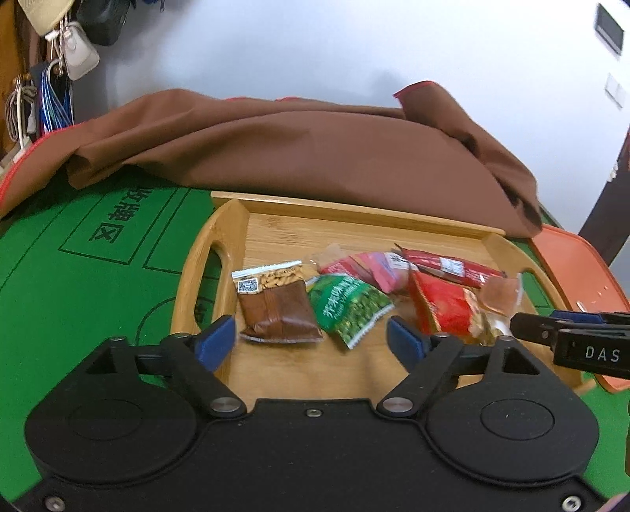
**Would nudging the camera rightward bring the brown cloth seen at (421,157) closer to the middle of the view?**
yes

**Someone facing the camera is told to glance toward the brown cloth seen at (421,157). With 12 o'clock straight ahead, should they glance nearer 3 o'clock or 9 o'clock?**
9 o'clock

